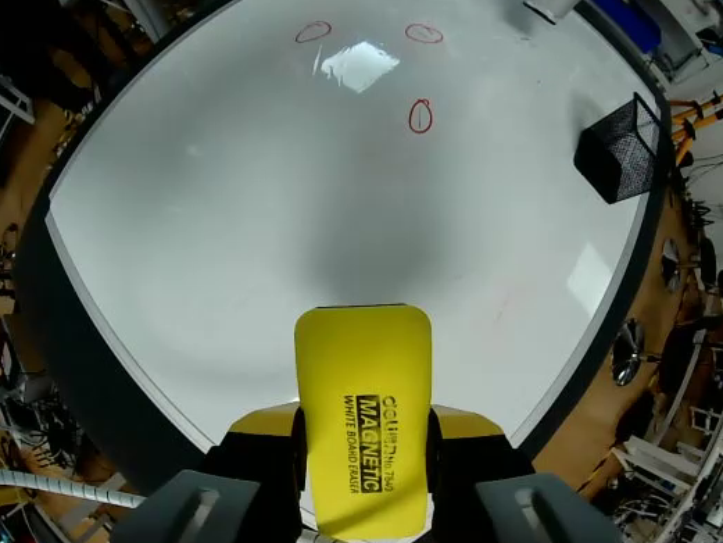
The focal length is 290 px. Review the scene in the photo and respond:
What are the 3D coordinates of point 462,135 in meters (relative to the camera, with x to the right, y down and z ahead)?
(0.089, -0.122, 0.230)

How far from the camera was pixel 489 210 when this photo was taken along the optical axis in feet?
0.74

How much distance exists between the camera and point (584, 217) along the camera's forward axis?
234 millimetres

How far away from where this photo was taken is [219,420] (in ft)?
0.66

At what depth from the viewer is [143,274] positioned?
206mm

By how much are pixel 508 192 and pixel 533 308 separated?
105 mm

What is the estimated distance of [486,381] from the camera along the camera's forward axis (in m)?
0.22

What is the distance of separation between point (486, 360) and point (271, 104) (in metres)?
0.29

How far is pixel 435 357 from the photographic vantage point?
215 millimetres

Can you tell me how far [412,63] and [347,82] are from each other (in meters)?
0.07

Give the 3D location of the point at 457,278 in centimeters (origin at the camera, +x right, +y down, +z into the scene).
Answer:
(7.5, 0.5, 22.0)

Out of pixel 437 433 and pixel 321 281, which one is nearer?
pixel 437 433

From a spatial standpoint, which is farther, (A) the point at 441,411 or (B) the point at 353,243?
(B) the point at 353,243

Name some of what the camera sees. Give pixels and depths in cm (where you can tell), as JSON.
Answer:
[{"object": "mesh holder", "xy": [626, 149]}, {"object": "eraser", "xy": [362, 418], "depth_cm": 8.7}]

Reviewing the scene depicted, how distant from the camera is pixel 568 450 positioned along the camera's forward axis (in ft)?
0.76

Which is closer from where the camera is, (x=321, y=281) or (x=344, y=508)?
(x=344, y=508)

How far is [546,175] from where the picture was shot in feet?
0.77

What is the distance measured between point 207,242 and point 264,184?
0.214 feet
